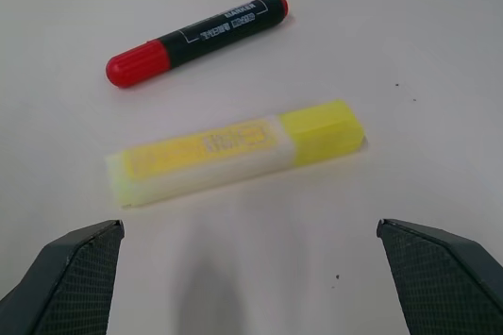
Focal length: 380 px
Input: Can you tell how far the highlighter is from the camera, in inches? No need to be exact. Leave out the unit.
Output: 6
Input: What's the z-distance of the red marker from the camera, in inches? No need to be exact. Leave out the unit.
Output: 8
